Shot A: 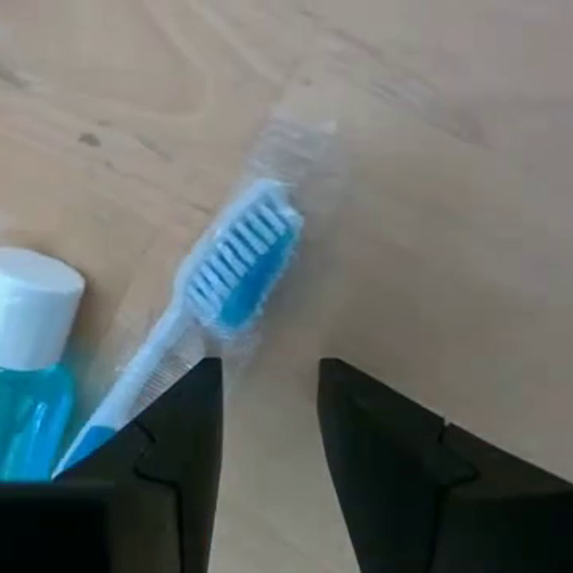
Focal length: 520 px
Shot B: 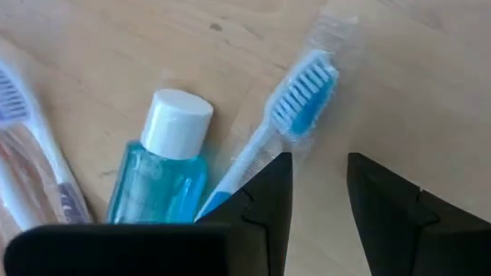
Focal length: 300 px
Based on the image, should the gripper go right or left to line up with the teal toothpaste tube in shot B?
left
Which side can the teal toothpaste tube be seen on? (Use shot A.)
left
